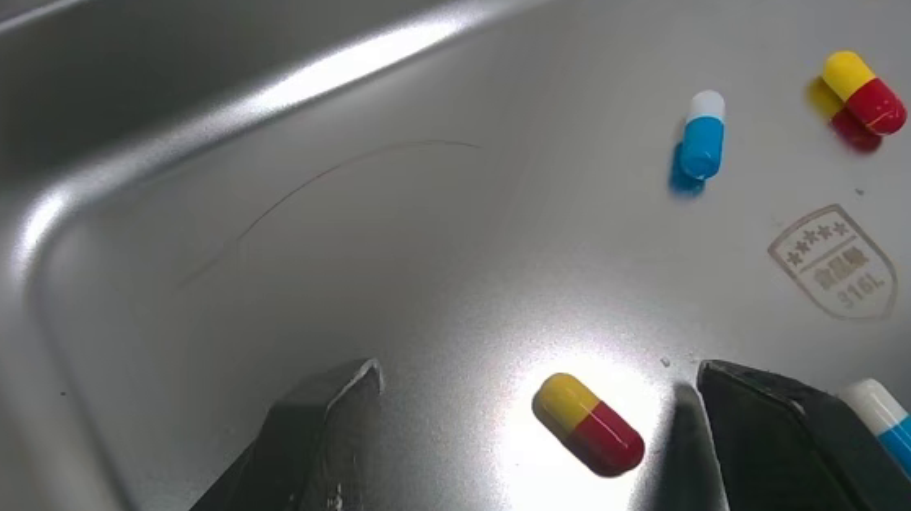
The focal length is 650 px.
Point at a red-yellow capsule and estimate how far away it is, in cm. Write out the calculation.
Position in the image: (594, 433)
Edges: (542, 386), (633, 468)
Size in pixels = sqrt((633 - 542)^2 + (468 - 386)^2) = 122 px
Physical size ≈ 1.9 cm
Depth = focal length * physical size / size in pixels = 650 * 1.9 / 122 = 10.1 cm
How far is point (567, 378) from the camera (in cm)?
10.3
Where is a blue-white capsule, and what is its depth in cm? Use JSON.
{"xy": [902, 435], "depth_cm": 10.1}
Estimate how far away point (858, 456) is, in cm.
7.1
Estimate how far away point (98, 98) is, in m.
0.10
